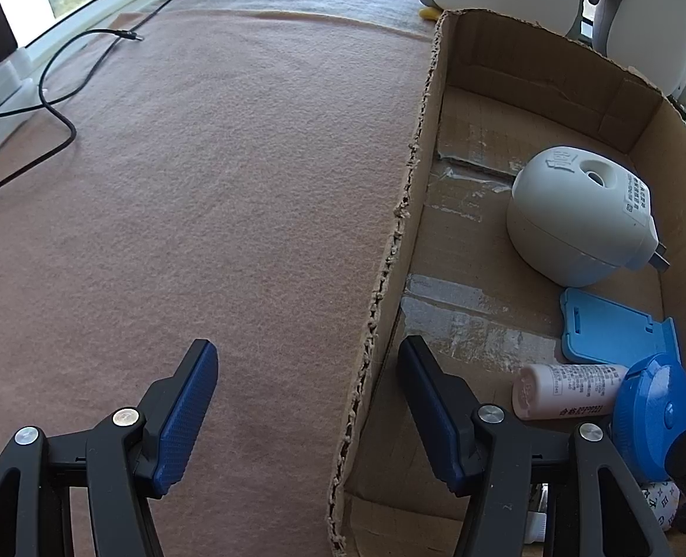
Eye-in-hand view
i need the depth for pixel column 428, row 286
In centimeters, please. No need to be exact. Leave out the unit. 15
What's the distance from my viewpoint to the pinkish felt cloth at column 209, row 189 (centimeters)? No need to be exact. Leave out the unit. 17
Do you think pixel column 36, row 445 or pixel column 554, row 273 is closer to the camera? pixel column 36, row 445
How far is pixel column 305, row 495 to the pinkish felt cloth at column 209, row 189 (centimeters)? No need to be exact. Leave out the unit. 14
